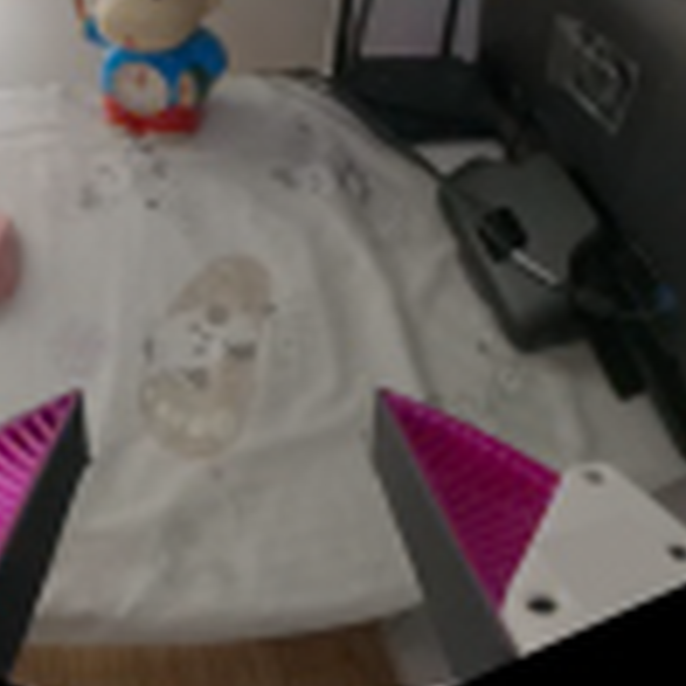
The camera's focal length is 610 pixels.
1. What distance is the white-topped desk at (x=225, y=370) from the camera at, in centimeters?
47.9 cm
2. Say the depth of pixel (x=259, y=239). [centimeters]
56.7 cm
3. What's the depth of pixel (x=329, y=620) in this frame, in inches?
15.4 in
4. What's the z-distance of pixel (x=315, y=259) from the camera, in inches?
22.4 in
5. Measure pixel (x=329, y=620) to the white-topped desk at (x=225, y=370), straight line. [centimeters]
21.5 cm
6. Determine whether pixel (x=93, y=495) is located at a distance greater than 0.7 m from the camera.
nope
